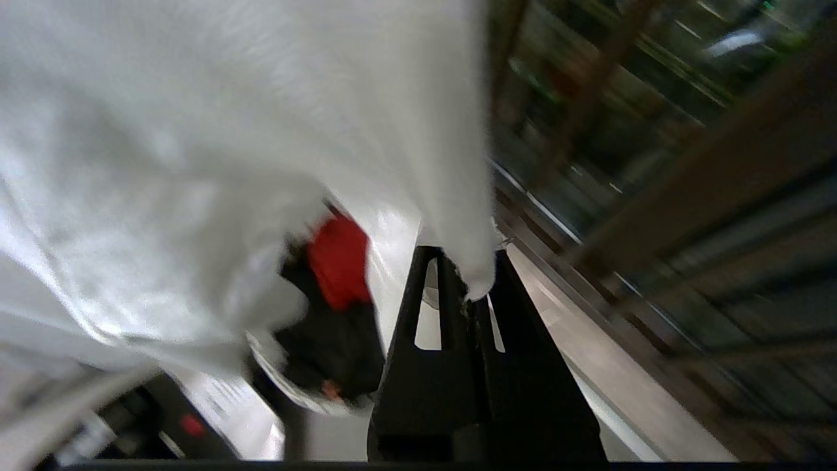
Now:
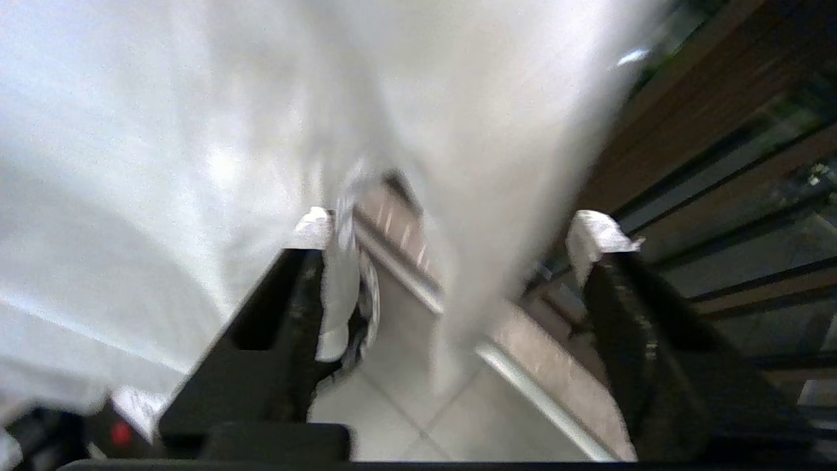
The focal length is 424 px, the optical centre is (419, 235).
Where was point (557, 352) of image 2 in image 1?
[639, 381]
